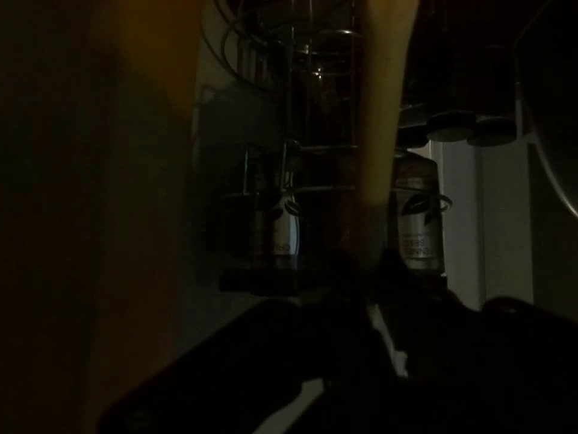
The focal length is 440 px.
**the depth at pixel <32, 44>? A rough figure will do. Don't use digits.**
one hundred thirty-eight millimetres

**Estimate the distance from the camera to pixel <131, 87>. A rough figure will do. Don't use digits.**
one hundred seventy-two millimetres

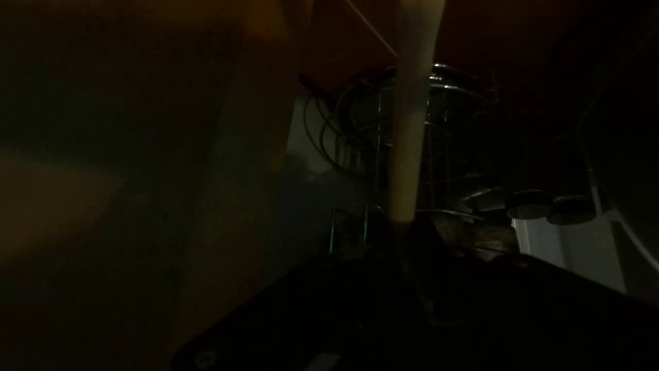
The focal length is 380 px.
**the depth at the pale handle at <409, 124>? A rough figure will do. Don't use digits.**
one hundred thirty-one millimetres

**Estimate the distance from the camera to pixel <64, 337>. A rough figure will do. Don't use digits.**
one hundred nineteen millimetres

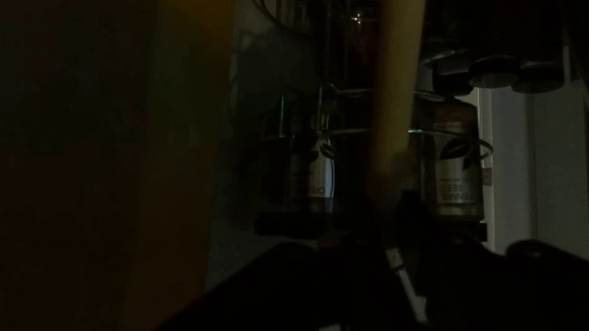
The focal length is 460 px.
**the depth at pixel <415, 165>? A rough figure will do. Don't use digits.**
two hundred seventy-seven millimetres

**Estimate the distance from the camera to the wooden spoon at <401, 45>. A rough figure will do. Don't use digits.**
one hundred twenty-five millimetres

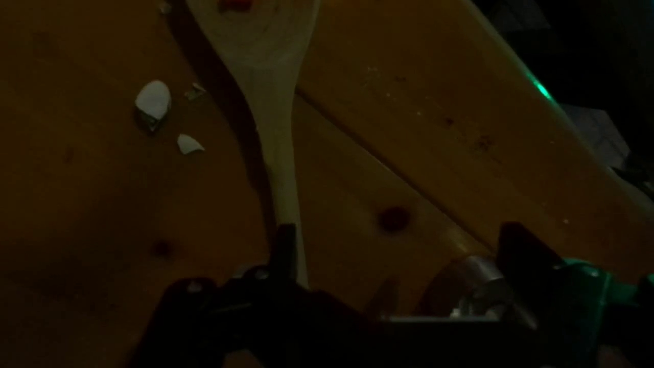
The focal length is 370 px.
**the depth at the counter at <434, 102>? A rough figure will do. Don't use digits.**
one hundred eighty-nine millimetres

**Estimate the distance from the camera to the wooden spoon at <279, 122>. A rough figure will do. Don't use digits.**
one hundred seventy-one millimetres

